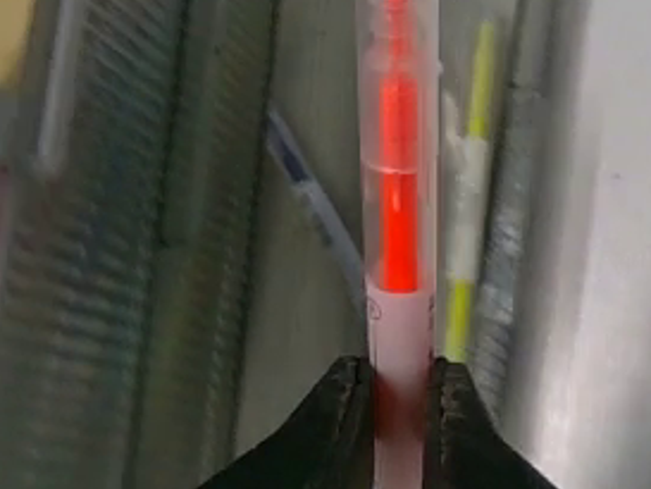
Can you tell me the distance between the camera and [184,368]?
0.242m

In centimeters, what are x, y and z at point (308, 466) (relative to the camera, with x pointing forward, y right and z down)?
(9.8, -0.2, 2.3)

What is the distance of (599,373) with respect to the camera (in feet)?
0.945

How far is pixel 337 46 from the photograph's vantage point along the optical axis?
1.147 ft

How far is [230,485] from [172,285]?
0.480ft

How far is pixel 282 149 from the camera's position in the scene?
1.115 ft

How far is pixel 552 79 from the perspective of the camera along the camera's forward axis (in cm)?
31.9

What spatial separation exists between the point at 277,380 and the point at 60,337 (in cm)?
13.7

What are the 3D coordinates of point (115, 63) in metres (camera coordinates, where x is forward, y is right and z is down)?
(0.214, -0.045, -0.040)

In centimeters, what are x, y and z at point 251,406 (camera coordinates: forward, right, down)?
(32.7, -2.5, 5.6)

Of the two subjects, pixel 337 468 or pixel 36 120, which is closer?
pixel 337 468

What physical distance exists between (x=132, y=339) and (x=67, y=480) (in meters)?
0.036

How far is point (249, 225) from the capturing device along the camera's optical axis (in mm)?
275

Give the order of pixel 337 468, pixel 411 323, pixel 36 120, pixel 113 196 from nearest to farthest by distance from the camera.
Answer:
pixel 337 468 → pixel 411 323 → pixel 36 120 → pixel 113 196

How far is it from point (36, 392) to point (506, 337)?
0.504 feet

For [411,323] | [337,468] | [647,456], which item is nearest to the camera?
[337,468]

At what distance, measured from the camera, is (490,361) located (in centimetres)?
28.8

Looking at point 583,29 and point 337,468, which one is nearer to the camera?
point 337,468

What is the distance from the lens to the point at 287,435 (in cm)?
10.9

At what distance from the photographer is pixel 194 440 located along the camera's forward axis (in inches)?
9.65

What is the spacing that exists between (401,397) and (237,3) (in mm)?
162

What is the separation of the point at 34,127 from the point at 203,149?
66 mm

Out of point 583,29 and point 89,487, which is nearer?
point 89,487
